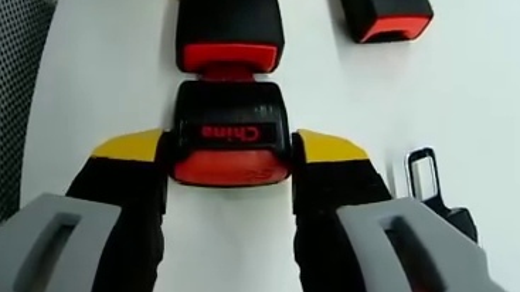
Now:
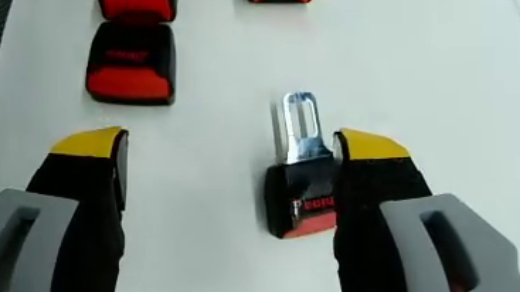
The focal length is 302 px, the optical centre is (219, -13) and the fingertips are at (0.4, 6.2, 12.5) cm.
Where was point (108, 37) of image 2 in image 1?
[198, 107]
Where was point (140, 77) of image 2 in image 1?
[250, 158]
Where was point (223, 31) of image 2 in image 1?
[329, 80]
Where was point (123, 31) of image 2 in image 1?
[221, 98]
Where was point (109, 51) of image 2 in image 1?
[205, 129]
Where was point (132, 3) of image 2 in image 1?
[224, 54]
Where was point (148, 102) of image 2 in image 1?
[258, 184]
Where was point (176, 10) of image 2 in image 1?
[279, 59]
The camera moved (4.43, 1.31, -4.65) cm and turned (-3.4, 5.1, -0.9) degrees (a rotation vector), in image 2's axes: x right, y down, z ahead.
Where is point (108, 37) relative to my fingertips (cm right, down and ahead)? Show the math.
Match in image 1: (198, 107)
Lens distortion: too large to triangulate
Estimated depth ≈ 16.2 cm
Right of the camera ≈ -6.3 cm
Down from the camera ≈ 2.8 cm
Offset = (right, down, depth) − fingertips = (-6.3, 2.8, 16.2) − (0.4, 6.2, 12.5) = (-6.7, -3.4, 3.7) cm
Between the fingers? no
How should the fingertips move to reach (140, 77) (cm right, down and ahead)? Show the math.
Match in image 1: (250, 158)
Lens distortion: too large to triangulate
Estimated depth ≈ 15.6 cm
Right of the camera ≈ -4.3 cm
Down from the camera ≈ 4.9 cm
Offset = (right, down, depth) − fingertips = (-4.3, 4.9, 15.6) − (0.4, 6.2, 12.5) = (-4.7, -1.3, 3.1) cm
Between the fingers? no
